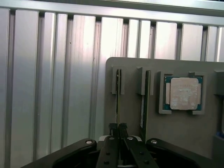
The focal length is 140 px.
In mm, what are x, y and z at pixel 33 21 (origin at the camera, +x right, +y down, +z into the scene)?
(-110, -91, 192)

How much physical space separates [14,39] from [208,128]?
310 millimetres

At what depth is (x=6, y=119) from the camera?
0.639 feet

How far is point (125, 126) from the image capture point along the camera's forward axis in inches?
5.67

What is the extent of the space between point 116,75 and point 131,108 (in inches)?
2.12

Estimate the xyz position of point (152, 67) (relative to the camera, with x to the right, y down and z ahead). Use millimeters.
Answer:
(58, -26, 194)

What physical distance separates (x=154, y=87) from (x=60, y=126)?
146mm

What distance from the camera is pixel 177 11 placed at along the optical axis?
202 millimetres

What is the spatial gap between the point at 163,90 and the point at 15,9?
23.3 cm

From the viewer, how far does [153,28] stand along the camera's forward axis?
0.663 ft

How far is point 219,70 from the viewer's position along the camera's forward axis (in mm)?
200

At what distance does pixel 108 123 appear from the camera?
0.640 ft

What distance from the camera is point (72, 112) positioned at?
7.83 inches

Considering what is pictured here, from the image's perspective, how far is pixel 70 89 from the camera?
0.198 meters
